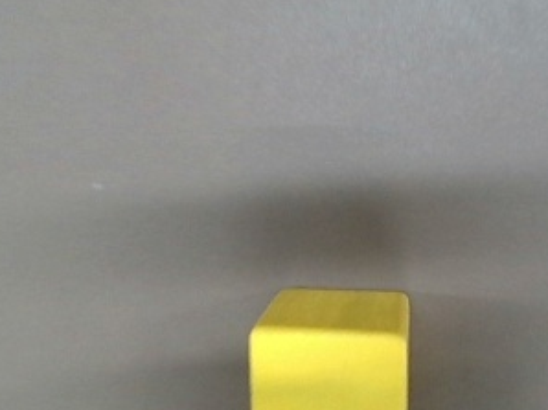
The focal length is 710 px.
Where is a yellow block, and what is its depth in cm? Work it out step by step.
Pixel: (330, 348)
Endpoints: (251, 383), (407, 386)
Span in the image = √((407 - 251)² + (386 - 383)²) = 156 px
Real span ≈ 5.0 cm
Distance from the camera = focal length × real span / span in the image = 710 × 5.0 / 156 = 22.8 cm
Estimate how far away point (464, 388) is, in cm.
27.2
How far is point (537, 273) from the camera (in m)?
0.26
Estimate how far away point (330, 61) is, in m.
0.26
